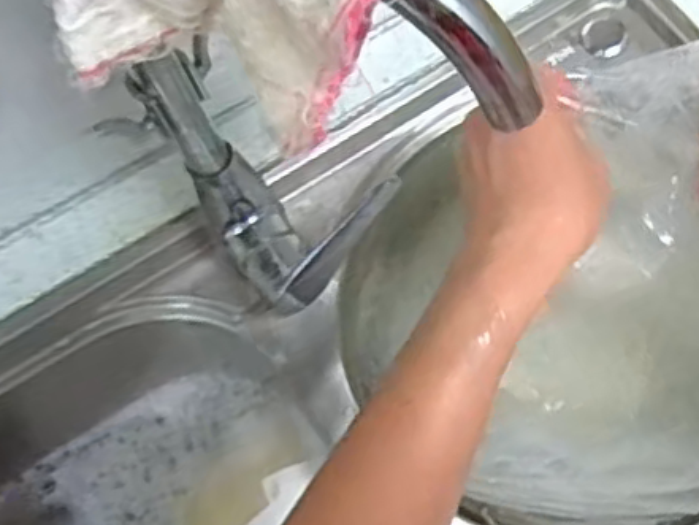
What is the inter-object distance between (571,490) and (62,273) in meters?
0.366

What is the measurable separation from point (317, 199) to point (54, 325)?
0.630ft

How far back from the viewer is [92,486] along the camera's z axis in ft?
2.332

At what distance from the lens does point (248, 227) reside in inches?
22.06

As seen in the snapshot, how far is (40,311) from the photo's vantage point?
63.1 centimetres

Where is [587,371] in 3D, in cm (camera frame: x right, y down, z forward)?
(16.8, 7.8, 61.6)

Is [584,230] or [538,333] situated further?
[538,333]

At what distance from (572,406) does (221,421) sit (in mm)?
280

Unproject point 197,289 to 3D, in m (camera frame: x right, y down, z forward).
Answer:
(-0.102, 0.019, 0.639)

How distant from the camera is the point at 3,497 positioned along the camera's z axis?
70.6cm

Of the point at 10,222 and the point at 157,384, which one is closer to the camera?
the point at 10,222

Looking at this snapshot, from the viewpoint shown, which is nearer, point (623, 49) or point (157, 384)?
point (623, 49)

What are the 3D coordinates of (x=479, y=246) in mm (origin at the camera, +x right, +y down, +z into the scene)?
(54, -7, 368)

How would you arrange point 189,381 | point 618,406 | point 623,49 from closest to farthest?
point 618,406 → point 623,49 → point 189,381

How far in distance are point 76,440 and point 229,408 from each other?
0.378 ft

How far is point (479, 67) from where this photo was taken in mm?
314

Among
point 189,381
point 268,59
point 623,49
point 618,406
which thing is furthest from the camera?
point 189,381

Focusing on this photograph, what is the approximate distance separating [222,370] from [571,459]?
29.1 centimetres

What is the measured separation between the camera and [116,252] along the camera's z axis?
0.636 meters

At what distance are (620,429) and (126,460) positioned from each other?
375mm

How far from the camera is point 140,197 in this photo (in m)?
0.644

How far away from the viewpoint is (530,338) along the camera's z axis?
63.8 centimetres

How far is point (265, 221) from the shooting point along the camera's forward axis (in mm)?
562
